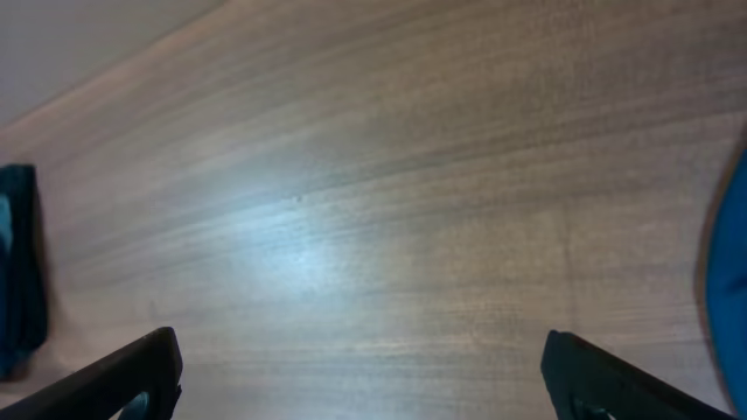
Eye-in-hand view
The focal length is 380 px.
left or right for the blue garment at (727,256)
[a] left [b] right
b

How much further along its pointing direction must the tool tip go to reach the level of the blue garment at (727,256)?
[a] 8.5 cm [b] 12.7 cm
b

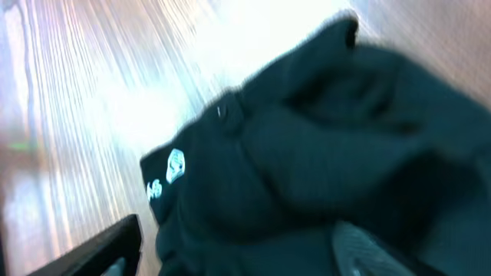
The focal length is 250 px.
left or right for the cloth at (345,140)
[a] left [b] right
b

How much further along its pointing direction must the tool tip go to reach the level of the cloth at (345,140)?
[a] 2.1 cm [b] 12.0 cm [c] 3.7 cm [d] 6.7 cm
d

